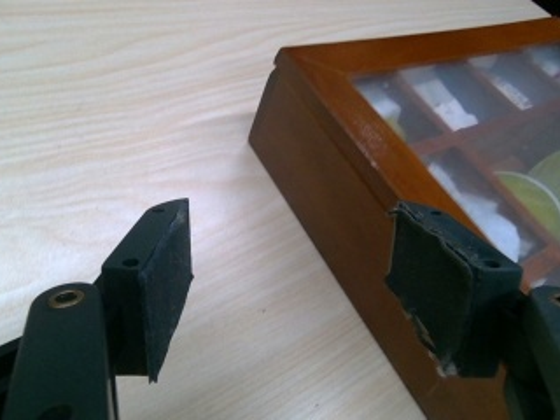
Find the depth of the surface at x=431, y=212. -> 3.8 inches
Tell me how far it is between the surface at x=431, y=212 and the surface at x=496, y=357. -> 1.4 inches
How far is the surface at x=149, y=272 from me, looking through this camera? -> 2.7 inches
